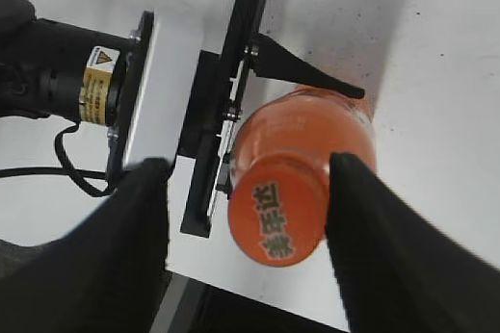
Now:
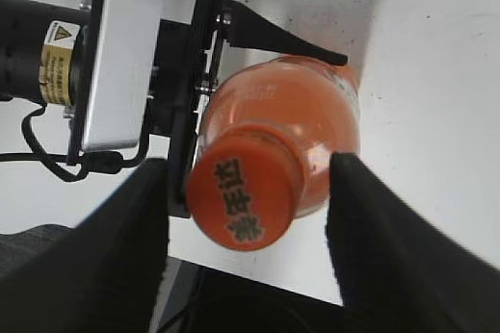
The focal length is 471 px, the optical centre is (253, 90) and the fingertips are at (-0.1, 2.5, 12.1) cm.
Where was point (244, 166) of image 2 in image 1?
[280, 190]
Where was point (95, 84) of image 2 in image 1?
[139, 108]
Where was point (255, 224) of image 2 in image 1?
[287, 243]
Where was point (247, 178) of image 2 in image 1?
[282, 201]
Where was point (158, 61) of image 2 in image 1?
[194, 88]
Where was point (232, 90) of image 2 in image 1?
[264, 120]
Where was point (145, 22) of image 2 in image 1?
[187, 54]
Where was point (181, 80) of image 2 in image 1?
[210, 106]
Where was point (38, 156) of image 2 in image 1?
[66, 171]
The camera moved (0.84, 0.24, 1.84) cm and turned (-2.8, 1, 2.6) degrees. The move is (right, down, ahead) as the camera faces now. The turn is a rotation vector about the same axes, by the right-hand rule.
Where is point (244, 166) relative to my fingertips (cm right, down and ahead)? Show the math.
Same point in image 1: (280, 190)
Lens distortion: small
With the camera's turn undone = (280, 190) rotated by (2.8, -1, -2.6) degrees = (275, 165)
Disparity in x = 275 - 244 = 31 px
Pixels from centre = 275 - 253 = 22 px
Depth = (focal length · move right - pixels from centre · move ahead) / disparity = (471 · 0.84 - 22 · 1.84) / 31 = (395.64 - 40.48) / 31 = 355.16 / 31 = 11.5 cm
Right of the camera = (x - centre x) · depth / focal length = (244 - 253) · 11.5 / 471 = -0.2 cm
Down from the camera = (y - centre y) · depth / focal length = (166 - 90) · 11.5 / 471 = 1.9 cm
From the fingertips = (right, down, depth) - fingertips = (-0.2, 1.9, 11.5) - (-0.1, 2.5, 12.1) = (-0.1, -0.6, -0.6) cm
If I closed now, would that point be between the fingertips? yes
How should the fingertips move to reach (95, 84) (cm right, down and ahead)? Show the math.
Same point in image 1: (139, 108)
Lens distortion: small
With the camera's turn undone = (139, 108) rotated by (2.8, -1, -2.6) degrees = (131, 90)
Disparity in x = 131 - 95 = 36 px
Pixels from centre = 131 - 253 = -122 px
Depth = (focal length · move right - pixels from centre · move ahead) / disparity = (471 · 0.84 - (-122) · 1.84) / 36 = (395.64 - (-224.48)) / 36 = 620.12 / 36 = 17.2 cm
Right of the camera = (x - centre x) · depth / focal length = (95 - 253) · 17.2 / 471 = -5.8 cm
Down from the camera = (y - centre y) · depth / focal length = (84 - 90) · 17.2 / 471 = -0.2 cm
From the fingertips = (right, down, depth) - fingertips = (-5.8, -0.2, 17.2) - (-0.1, 2.5, 12.1) = (-5.7, -2.7, 5.1) cm
If I closed now, would that point be between the fingertips? no
